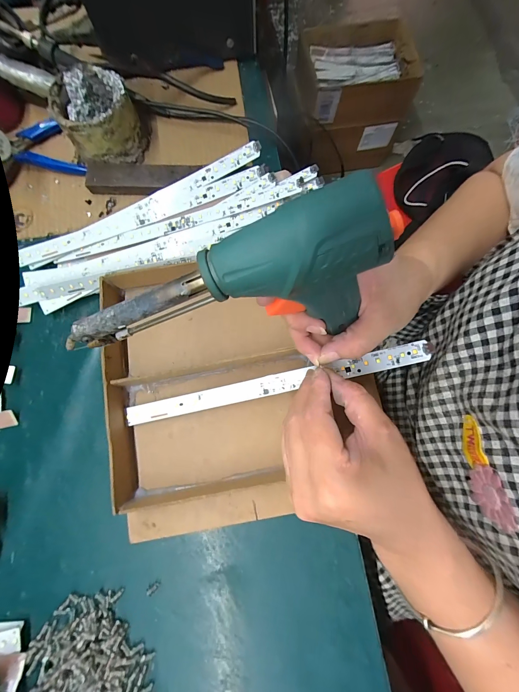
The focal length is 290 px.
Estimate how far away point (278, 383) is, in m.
0.257
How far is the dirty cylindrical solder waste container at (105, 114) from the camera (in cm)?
30.9
